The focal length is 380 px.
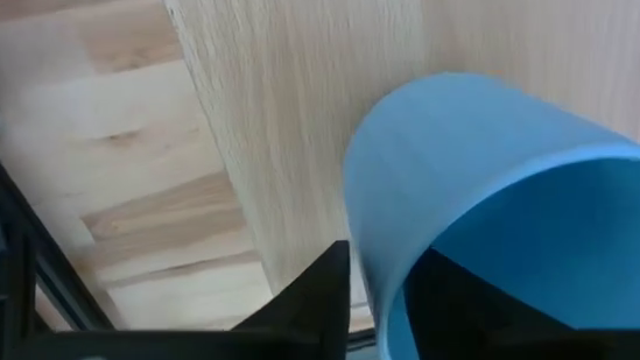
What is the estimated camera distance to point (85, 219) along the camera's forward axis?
0.34 m

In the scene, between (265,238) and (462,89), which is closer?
(462,89)

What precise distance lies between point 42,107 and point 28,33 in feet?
0.17

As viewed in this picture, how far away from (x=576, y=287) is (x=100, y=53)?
0.32m

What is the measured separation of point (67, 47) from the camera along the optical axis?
0.906 ft

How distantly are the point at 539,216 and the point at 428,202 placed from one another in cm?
8.4

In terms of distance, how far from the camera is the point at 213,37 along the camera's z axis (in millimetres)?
138

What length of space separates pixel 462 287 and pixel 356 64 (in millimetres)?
106

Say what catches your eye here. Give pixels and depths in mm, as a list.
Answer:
- mug [511,210]: 152 mm
- board [301,105]: 155 mm

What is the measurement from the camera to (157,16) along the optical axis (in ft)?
0.90

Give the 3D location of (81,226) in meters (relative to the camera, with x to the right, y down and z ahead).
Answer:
(-0.211, 0.041, 0.342)

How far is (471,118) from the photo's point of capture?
0.11 meters

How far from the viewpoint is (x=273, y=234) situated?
17.8cm

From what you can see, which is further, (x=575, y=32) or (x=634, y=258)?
(x=575, y=32)

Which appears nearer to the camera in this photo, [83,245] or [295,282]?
[295,282]

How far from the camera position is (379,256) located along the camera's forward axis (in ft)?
0.31

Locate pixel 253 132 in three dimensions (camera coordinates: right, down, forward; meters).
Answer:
(-0.027, -0.019, 0.156)

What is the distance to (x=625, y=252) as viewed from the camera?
0.12 meters
